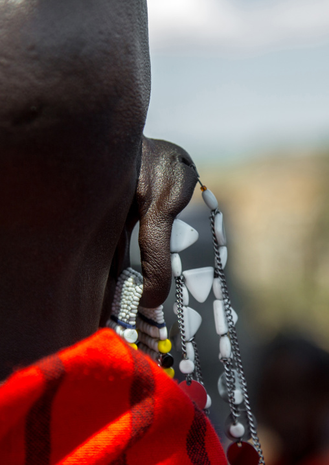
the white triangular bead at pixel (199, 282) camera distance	10.9 inches
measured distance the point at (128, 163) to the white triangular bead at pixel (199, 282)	3.4 inches
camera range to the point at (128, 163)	8.0 inches
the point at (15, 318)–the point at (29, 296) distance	0.3 inches
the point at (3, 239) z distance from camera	7.8 inches
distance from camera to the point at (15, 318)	8.2 inches
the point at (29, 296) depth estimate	8.2 inches
